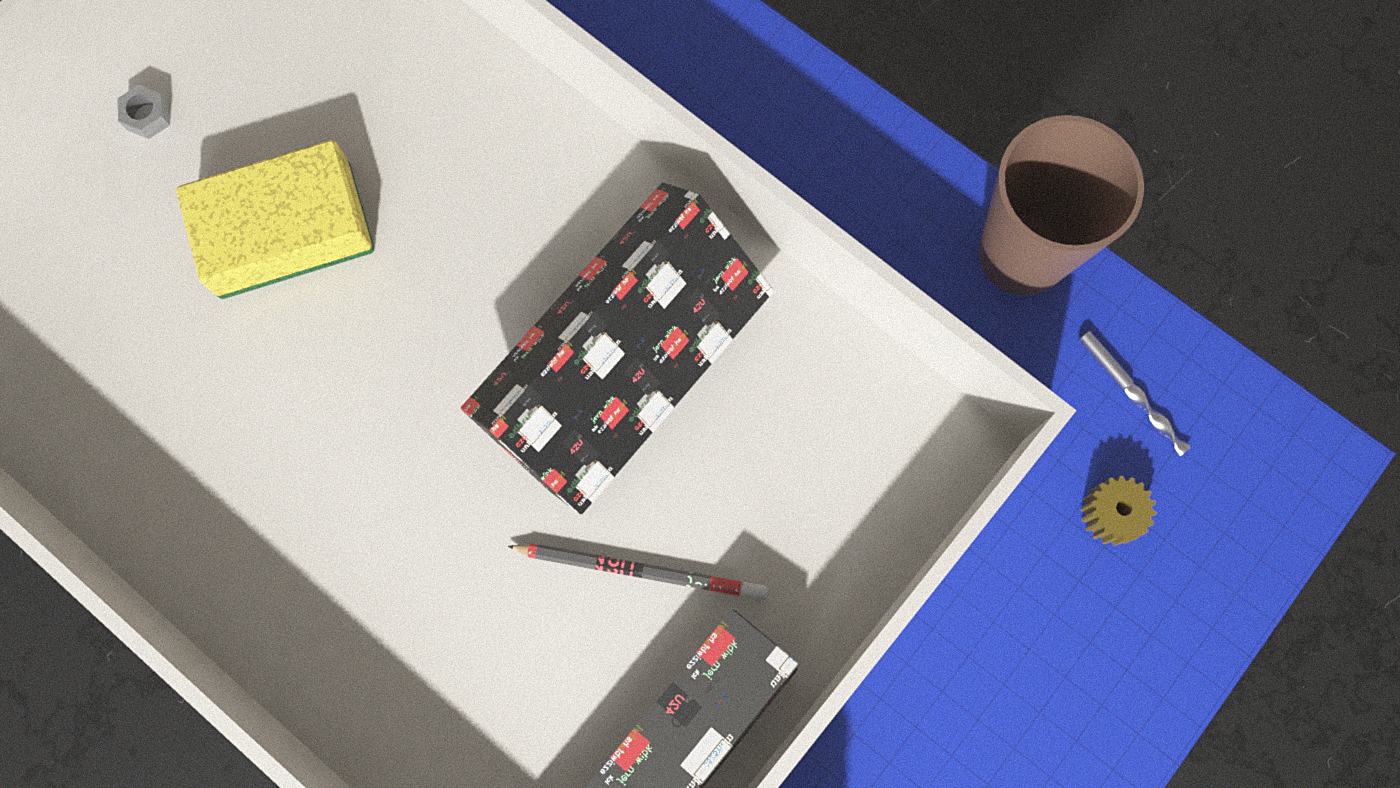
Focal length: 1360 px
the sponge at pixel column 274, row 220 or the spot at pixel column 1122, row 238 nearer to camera the sponge at pixel column 274, row 220
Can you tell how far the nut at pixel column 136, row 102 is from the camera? about 32 inches
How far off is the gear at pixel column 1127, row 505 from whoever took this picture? about 30 inches
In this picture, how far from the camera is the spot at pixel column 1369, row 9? about 71 inches
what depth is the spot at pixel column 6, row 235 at about 32 inches
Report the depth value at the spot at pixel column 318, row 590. about 30 inches
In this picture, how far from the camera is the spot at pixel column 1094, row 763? about 29 inches
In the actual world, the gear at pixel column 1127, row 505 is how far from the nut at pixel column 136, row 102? about 25 inches
